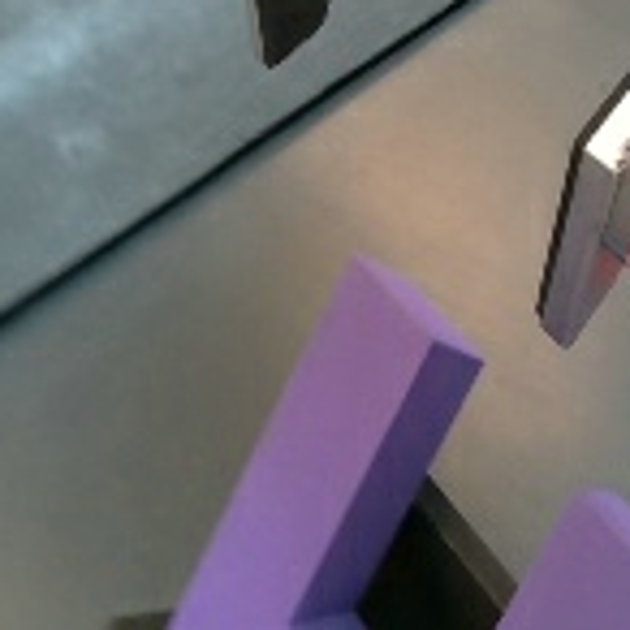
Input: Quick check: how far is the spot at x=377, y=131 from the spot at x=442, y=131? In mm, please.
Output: 33 mm.
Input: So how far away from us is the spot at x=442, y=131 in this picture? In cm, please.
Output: 34.0 cm.
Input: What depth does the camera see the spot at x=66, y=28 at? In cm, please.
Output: 31.9 cm.
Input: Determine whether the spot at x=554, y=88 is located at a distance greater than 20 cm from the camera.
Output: Yes.
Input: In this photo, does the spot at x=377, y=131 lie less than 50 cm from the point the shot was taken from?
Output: Yes.
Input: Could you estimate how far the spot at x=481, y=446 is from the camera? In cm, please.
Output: 24.5 cm.
